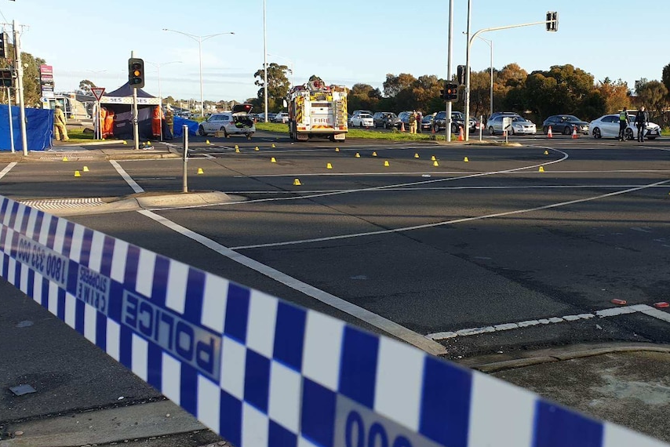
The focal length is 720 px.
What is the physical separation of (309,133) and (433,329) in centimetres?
3224

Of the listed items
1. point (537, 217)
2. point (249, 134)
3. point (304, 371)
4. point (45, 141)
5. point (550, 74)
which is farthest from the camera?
point (550, 74)

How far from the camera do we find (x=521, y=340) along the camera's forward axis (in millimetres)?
6029

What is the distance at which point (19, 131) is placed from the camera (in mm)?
29831

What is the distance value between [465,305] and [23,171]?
59.0 feet

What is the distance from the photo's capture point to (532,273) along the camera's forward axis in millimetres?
8455

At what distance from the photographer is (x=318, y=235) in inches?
428

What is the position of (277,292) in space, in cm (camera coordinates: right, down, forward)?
(-60, 72, 742)

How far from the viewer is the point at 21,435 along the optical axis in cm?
424

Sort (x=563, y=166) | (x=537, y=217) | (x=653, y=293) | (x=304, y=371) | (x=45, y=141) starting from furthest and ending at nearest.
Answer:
1. (x=45, y=141)
2. (x=563, y=166)
3. (x=537, y=217)
4. (x=653, y=293)
5. (x=304, y=371)

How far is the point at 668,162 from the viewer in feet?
78.2

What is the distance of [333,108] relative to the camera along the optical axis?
124 feet

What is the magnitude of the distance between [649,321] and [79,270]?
5.03 m

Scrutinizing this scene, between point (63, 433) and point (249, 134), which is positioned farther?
point (249, 134)

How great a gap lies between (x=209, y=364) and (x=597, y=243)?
8599 millimetres

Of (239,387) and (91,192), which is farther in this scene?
(91,192)

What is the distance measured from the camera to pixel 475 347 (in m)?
5.84

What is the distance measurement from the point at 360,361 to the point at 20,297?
238 inches

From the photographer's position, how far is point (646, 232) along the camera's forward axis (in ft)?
36.4

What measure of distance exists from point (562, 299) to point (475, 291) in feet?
2.88

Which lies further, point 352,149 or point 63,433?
point 352,149

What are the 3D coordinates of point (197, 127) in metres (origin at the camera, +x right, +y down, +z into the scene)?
(-9.32, -6.51, 48.71)

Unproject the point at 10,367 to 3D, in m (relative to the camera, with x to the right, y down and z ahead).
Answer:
(-2.42, 1.08, 5.38)
